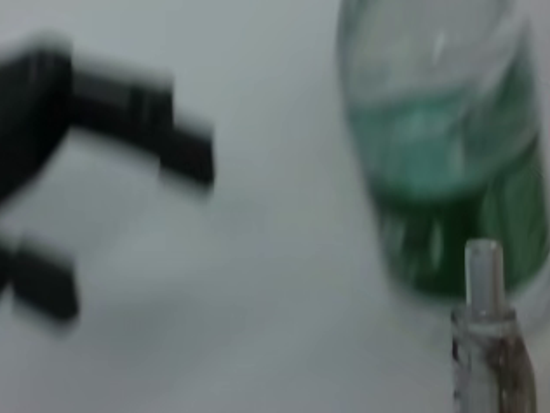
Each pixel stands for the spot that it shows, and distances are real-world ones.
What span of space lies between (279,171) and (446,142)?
7.09 inches

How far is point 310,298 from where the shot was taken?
1.400 ft

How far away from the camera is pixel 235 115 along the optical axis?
0.523m

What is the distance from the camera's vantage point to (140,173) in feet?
1.675

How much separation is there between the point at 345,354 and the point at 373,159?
0.349 feet

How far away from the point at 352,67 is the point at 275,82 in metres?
0.225

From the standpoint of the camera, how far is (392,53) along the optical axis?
0.302 meters

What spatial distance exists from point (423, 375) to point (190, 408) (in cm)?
8.8

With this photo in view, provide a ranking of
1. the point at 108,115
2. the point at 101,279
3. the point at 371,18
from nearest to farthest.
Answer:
the point at 371,18 → the point at 108,115 → the point at 101,279

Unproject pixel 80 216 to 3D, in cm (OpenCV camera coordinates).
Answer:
(-9.2, 0.5, 49.9)

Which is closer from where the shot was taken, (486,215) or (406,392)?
(486,215)

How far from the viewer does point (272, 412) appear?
393 mm

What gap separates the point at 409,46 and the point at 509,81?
0.035 m

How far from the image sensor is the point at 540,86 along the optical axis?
0.480m

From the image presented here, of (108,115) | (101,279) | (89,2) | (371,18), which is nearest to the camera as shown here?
(371,18)

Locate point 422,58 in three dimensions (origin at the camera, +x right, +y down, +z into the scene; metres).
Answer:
(0.042, -0.042, 0.301)

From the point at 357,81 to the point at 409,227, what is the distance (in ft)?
0.177

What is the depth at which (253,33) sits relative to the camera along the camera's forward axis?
1.869ft

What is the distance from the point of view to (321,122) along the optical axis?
501 millimetres

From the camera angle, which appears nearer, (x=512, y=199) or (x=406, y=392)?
(x=512, y=199)

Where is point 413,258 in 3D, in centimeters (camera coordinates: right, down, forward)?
(4.5, 1.7, 34.8)

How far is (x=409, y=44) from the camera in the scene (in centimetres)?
30.0
